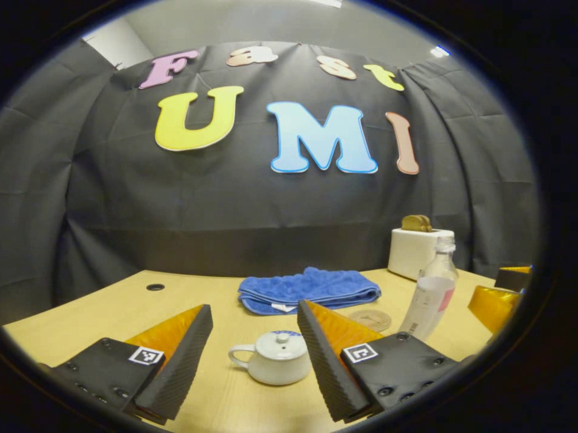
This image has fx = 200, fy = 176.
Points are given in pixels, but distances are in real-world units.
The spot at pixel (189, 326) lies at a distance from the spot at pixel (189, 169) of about 0.579 m.
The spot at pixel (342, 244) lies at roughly 0.648 m from the camera.
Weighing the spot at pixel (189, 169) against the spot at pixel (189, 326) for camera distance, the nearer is the spot at pixel (189, 326).
